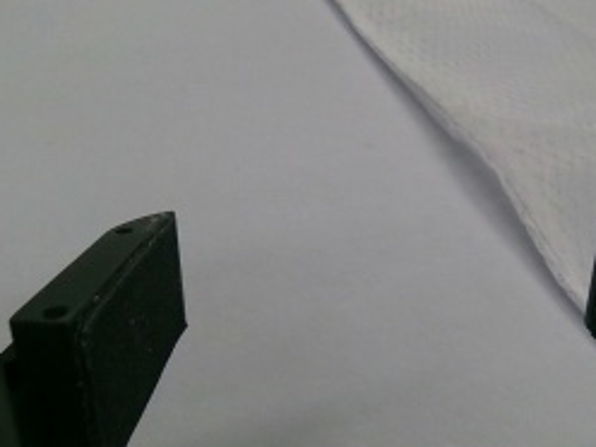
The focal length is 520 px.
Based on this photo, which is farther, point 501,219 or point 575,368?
point 501,219

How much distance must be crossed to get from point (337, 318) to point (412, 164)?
0.283ft

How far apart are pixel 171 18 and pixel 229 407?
22.9 cm

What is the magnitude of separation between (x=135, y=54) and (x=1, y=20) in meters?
0.08

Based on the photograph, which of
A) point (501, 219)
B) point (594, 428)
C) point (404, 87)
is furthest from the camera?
point (404, 87)

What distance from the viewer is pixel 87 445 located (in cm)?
7.1

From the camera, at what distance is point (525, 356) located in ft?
0.53

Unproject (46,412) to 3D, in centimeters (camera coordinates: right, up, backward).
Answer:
(-3.3, -2.5, -7.0)

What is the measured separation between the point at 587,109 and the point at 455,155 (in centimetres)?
9.1

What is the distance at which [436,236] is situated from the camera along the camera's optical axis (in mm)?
195

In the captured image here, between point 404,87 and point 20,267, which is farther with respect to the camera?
point 404,87

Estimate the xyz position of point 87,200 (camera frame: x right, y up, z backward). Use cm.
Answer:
(-7.8, 0.8, -20.0)

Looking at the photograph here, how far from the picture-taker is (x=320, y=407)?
0.15m

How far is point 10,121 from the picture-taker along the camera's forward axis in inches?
8.95

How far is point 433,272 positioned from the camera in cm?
18.3

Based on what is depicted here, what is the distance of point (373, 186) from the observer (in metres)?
0.21

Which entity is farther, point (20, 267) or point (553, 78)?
point (553, 78)

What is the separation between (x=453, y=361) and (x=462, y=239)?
54mm

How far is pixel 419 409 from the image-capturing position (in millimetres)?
148

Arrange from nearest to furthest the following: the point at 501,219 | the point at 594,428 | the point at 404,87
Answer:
the point at 594,428 < the point at 501,219 < the point at 404,87

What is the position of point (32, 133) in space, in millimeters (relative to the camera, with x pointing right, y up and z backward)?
(-109, 37, -223)

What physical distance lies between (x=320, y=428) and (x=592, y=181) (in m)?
0.16

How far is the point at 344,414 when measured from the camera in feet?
0.48
